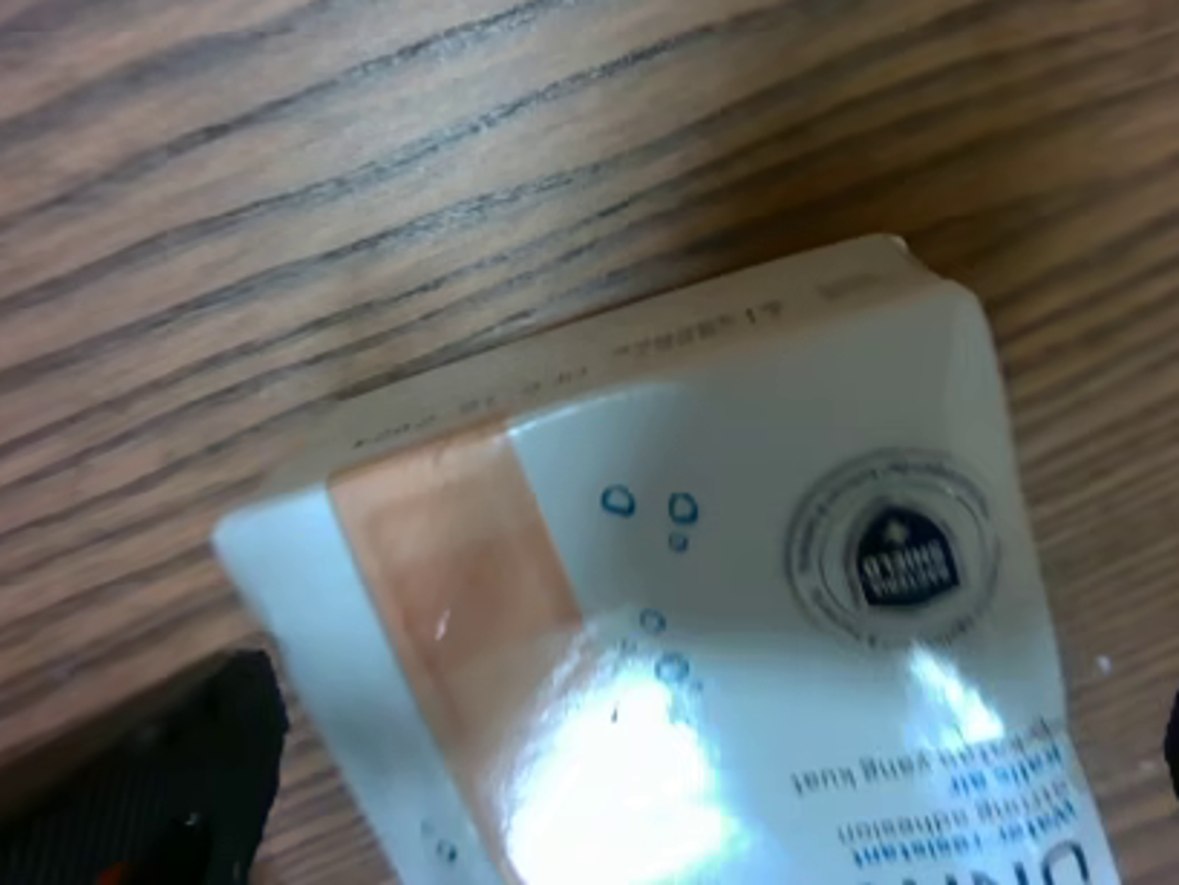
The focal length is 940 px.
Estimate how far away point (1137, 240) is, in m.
0.125
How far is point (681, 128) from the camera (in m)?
0.118
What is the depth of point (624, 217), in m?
0.120
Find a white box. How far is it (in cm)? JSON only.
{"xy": [635, 569], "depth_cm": 9.4}
